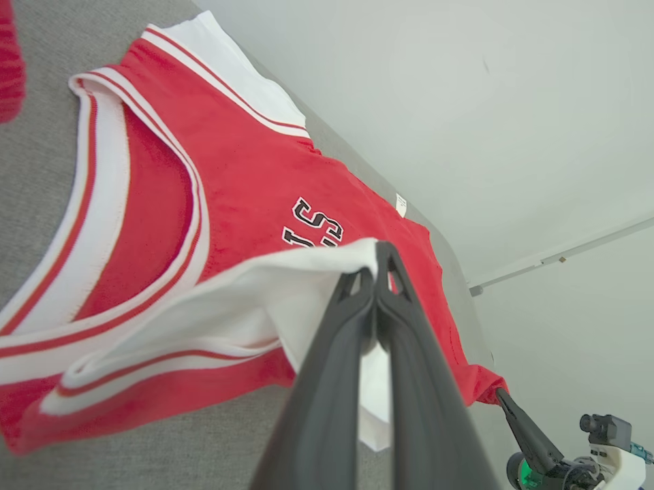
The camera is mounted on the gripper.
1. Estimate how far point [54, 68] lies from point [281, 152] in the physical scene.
Approximately 0.136 meters
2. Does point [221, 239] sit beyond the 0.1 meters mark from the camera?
Yes
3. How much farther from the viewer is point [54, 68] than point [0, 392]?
Approximately 0.048 meters
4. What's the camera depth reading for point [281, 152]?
Approximately 0.258 meters
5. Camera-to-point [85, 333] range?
Approximately 0.128 meters
